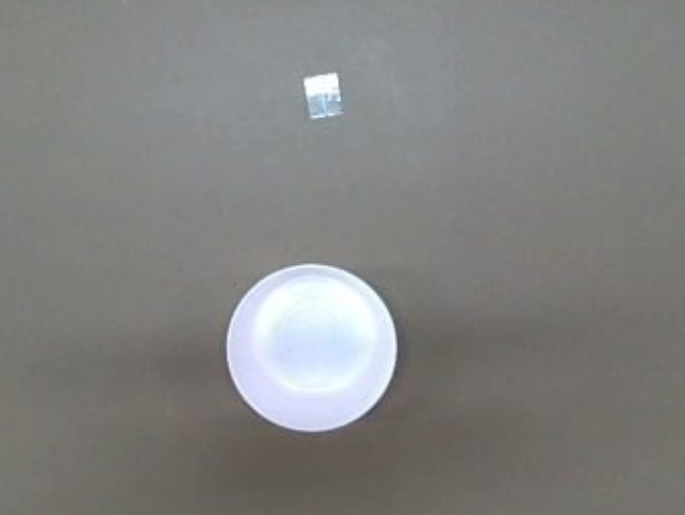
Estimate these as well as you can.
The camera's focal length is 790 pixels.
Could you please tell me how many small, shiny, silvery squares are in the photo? There is one small, shiny, silvery square.
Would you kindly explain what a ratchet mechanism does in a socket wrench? It lets the wrench turn a fastener in one direction while the handle swings back freely in the other.
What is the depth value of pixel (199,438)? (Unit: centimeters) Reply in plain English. Pixel (199,438) has a depth from the camera of 60.1 cm.
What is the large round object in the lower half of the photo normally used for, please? Holding food
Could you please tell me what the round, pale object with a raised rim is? A bowl
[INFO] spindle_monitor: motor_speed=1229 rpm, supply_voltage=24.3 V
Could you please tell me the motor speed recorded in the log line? The recorded motor speed is 1229 rpm.
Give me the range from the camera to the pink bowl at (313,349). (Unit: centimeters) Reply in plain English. The pink bowl at (313,349) has a depth from the camera of 59.3 cm.
